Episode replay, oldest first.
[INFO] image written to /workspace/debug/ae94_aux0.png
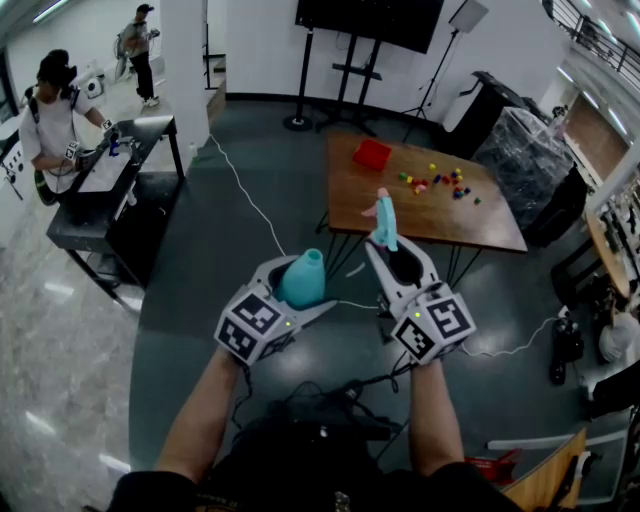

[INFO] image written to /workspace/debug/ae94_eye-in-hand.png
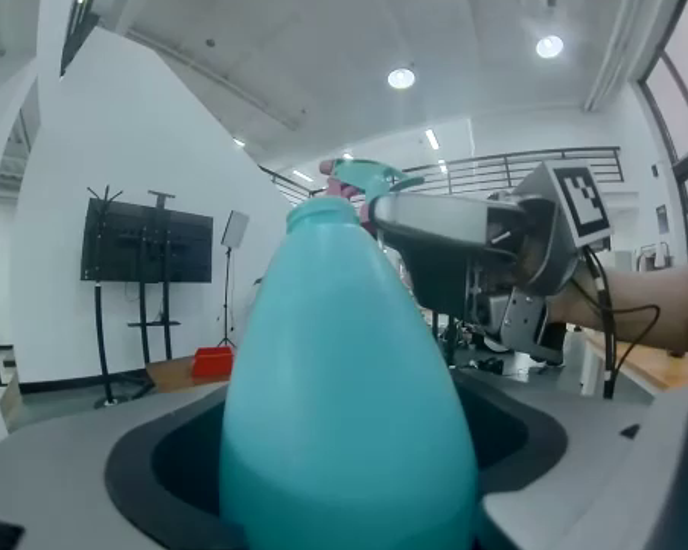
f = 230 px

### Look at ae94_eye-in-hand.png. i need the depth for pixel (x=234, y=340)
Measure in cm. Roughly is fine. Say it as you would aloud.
Two hundred fourteen centimetres

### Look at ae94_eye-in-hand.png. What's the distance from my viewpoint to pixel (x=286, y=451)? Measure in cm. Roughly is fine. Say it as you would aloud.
Five centimetres

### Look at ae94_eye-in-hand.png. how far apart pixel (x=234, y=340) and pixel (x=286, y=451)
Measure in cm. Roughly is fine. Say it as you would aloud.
Two hundred forty-three centimetres

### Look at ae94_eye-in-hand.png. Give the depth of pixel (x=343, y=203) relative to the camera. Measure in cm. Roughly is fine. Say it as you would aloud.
Eleven centimetres

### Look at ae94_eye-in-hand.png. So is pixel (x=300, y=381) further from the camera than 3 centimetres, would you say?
Yes

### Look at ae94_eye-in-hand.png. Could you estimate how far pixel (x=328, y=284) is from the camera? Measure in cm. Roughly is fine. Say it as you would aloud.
Seven centimetres

